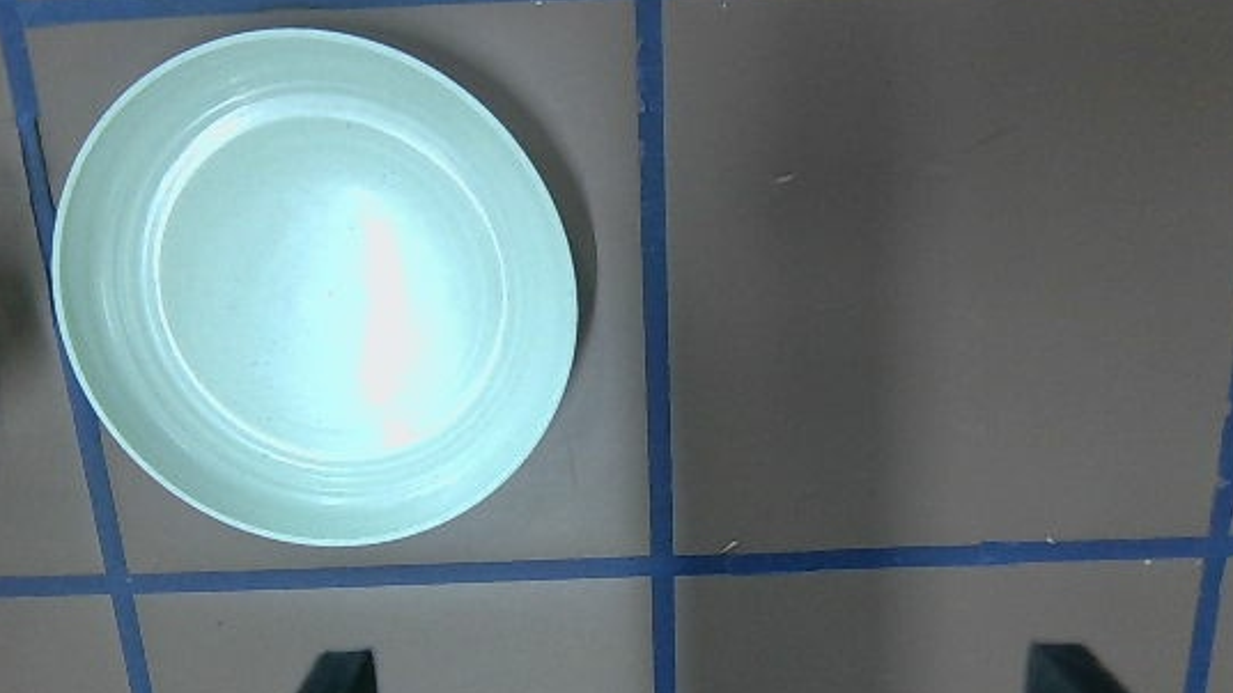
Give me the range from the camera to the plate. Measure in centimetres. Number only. 42.6
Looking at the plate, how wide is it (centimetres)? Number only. 19.8
